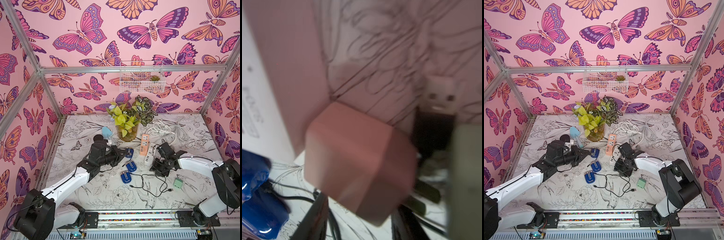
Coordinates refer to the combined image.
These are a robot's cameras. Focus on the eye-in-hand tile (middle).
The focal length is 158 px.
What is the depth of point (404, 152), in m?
0.07
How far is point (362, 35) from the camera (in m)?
0.06
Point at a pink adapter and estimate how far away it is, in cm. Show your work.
Location: (356, 162)
Opposite edges: (308, 128), (410, 192)
Apparent size = √((410 - 308)² + (192 - 128)²) = 120 px
Actual size ≈ 4.9 cm
Depth = focal length × actual size / apparent size = 158 × 4.9 / 120 = 6.5 cm
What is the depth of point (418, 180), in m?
0.08
